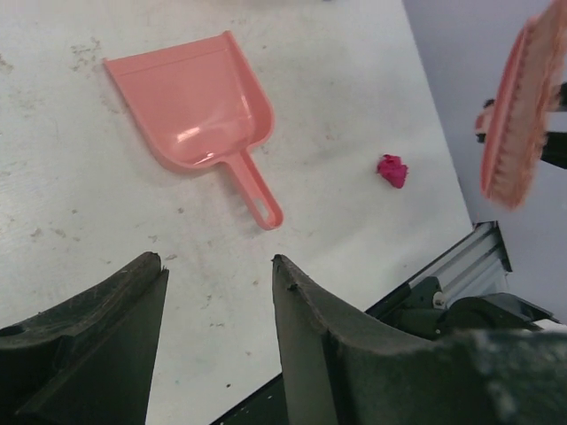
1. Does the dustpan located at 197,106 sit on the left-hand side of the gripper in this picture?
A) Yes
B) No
A) Yes
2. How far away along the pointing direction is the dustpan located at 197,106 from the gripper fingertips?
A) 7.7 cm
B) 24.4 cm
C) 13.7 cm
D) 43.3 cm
B) 24.4 cm
